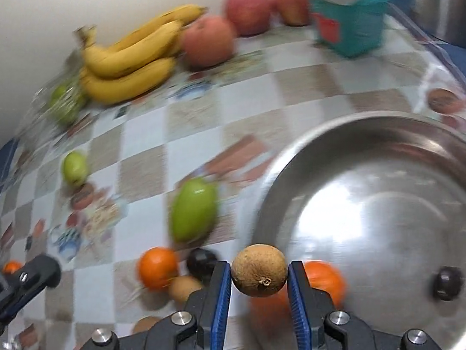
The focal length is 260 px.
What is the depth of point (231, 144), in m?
0.254
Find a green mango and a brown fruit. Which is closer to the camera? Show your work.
Green mango: at (194, 207), depth ≈ 20.0 cm
Brown fruit: at (258, 269), depth ≈ 11.3 cm
Comparison: 11.3 < 20.0
Closer to the camera: brown fruit
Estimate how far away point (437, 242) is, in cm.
17.4
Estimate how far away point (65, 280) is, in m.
0.240
